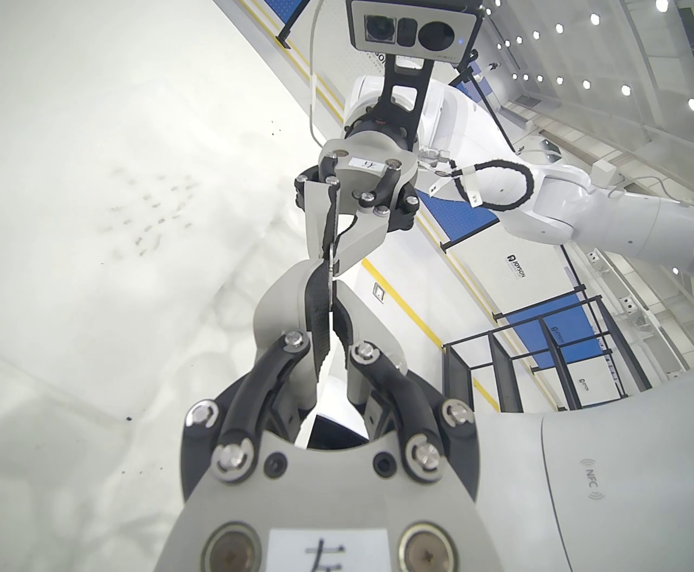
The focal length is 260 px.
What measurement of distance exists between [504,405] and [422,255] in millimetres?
1920

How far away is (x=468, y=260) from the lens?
3854mm

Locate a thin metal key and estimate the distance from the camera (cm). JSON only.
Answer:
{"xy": [331, 286], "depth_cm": 12.6}

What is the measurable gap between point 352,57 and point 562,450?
323.8cm

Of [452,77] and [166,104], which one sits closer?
[166,104]

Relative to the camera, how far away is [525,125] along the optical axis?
15.662 feet

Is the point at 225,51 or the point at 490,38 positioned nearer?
the point at 225,51

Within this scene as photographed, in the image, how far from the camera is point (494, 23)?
4399 mm

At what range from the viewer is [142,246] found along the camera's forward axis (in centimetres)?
21.1

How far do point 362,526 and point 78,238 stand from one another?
0.25 metres

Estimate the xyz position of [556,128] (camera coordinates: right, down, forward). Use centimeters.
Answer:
(406.4, -295.5, 448.2)

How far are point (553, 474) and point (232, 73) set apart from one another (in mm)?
689

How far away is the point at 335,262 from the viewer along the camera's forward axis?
0.15 meters

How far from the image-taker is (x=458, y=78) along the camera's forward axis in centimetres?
258.7

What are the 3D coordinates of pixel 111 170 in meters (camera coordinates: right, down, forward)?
(-0.194, -0.100, 0.211)

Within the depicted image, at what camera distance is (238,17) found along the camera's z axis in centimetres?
248.3

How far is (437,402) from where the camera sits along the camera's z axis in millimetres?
77

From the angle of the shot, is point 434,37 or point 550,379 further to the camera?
point 550,379
